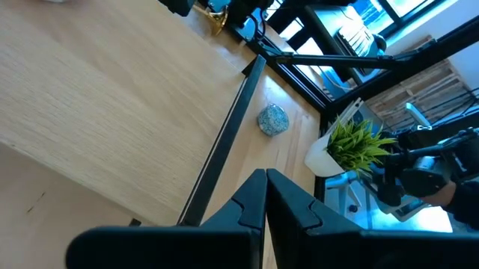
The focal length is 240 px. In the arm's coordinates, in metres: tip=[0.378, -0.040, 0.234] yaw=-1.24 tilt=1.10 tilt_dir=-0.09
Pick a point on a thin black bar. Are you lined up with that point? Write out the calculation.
Thin black bar: pixel (198, 199)
Going straight down, the gripper lands at: (198, 211)
Gap right in the picture ≈ -0.001 m
Gap up in the picture ≈ 0.008 m
Picture right, in the arm's axes = (cos(yaw), sin(yaw)) = (cos(-1.24), sin(-1.24)) = (0.325, -0.946)
Picture up, in the arm's axes = (-sin(yaw), cos(yaw)) = (0.946, 0.325)
Move = gap right · picture right + gap up · picture up = -0.001 · (0.325, -0.946) + 0.008 · (0.946, 0.325) = (0.007, 0.004) m
New position = tip + move = (0.378, -0.040) + (0.007, 0.004) = (0.385, -0.036) m
Distance to move = √(0.007² + 0.004²) = 0.008 m
Lined up (within 0.02 m)? 0.008 < 0.02, so yes
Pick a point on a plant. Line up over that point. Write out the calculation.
Plant: pixel (355, 150)
Going straight down, the gripper lands at: (198, 211)
Gap right in the picture ≈ 0.347 m
Gap up in the picture ≈ 0.194 m
Picture right, in the arm's axes = (cos(yaw), sin(yaw)) = (cos(-1.24), sin(-1.24)) = (0.325, -0.946)
Picture up, in the arm's axes = (-sin(yaw), cos(yaw)) = (0.946, 0.325)
Move = gap right · picture right + gap up · picture up = 0.347 · (0.325, -0.946) + 0.194 · (0.946, 0.325) = (0.296, -0.265) m
New position = tip + move = (0.378, -0.040) + (0.296, -0.265) = (0.674, -0.305) m
Distance to move = √(0.296² + (-0.265)²) = 0.397 m
Lined up already (within 0.02 m)? 0.397 ≥ 0.02, so no
